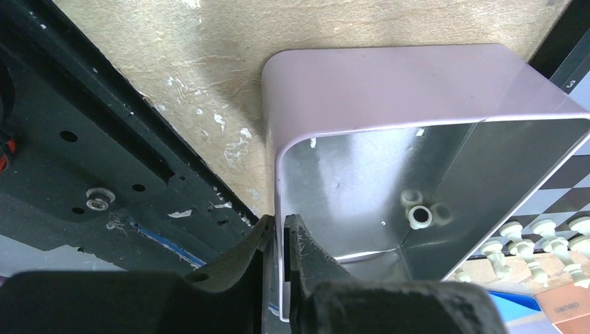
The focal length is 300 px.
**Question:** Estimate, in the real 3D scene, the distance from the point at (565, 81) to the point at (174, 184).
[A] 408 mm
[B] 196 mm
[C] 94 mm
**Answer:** B

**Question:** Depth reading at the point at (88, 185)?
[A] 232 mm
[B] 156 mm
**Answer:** B

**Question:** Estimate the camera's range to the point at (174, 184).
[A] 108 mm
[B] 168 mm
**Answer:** B

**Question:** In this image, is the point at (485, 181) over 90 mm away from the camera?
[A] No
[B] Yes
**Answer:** B

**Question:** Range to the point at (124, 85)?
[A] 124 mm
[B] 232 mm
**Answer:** A

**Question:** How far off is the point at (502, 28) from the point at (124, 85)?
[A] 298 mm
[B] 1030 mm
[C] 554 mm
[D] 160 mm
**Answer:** D

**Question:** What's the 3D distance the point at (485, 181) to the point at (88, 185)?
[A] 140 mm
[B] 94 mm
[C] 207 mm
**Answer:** C

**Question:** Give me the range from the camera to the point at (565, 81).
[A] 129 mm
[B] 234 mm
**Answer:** A

